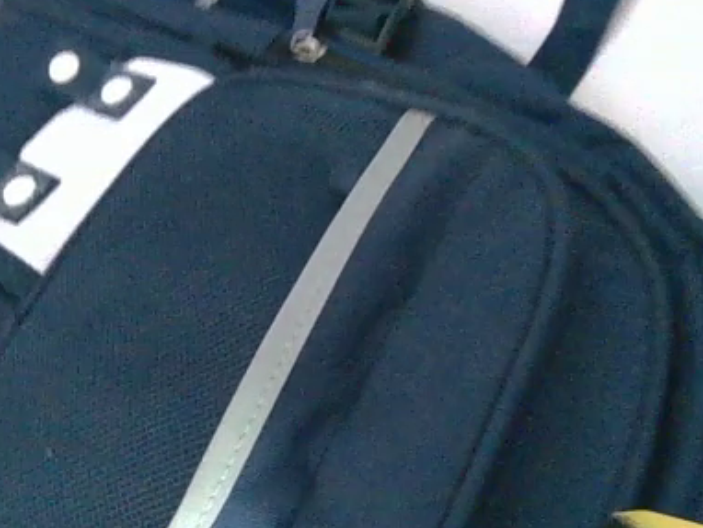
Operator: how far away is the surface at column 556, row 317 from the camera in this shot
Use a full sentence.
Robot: The distance from the camera to the surface at column 556, row 317 is 19.2 centimeters.
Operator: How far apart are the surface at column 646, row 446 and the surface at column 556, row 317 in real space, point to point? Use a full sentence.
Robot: The segment joining the surface at column 646, row 446 and the surface at column 556, row 317 has a length of 3.8 centimeters.
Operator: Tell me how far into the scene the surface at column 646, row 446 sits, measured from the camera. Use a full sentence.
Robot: The range from the camera to the surface at column 646, row 446 is 18.8 centimeters.
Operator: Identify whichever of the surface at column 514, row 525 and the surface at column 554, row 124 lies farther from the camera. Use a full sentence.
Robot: Depth comparison of the surface at column 514, row 525 and the surface at column 554, row 124: the farther is the surface at column 554, row 124.
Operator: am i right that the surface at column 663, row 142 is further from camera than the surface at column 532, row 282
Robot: yes
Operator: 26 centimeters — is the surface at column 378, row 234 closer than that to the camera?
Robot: yes
